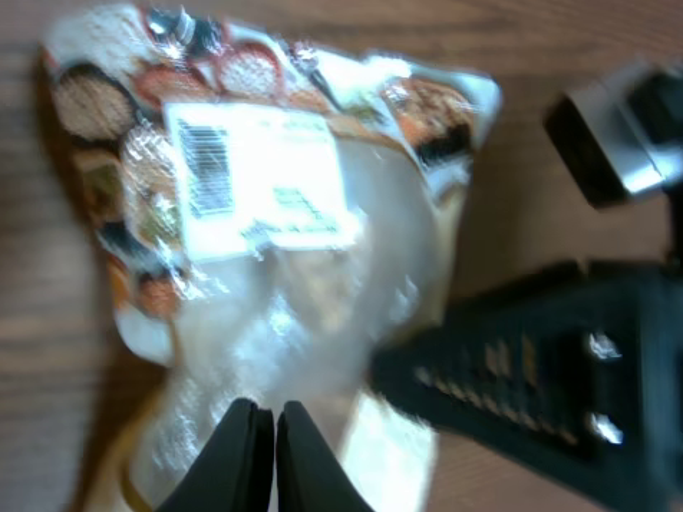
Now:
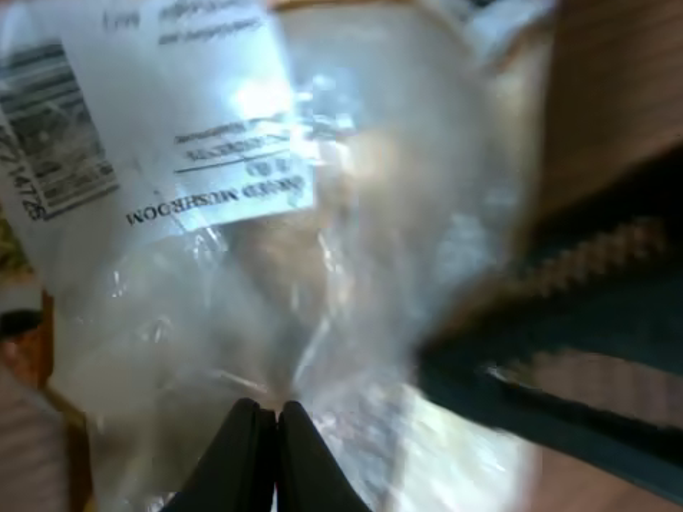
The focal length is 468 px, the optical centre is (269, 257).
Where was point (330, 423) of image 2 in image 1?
hidden
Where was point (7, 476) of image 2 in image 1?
[62, 423]
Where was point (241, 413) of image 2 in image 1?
on the gripper
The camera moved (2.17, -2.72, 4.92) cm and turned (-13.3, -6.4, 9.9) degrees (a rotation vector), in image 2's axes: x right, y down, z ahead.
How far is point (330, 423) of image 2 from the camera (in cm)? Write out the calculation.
In image 1: hidden, so can't triangulate
Depth ≈ 14.1 cm
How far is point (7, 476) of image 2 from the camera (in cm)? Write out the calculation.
In image 1: (62, 423)
Lens distortion: small
Corrected for the turn = (62, 423) rotated by (13.3, 6.4, -9.9) degrees = (151, 330)
Parallax in y = 330 − 476 = -146 px
Pixels from centre = 330 − 257 = 73 px
Depth = (focal length × move down − pixels from centre × move ahead) ÷ parallax = (468 × (-2.72) − 73 × 4.92) ÷ (-146) = (-1272.96 − 359.16) ÷ (-146) = -1632.12 ÷ (-146) = 11.2 cm
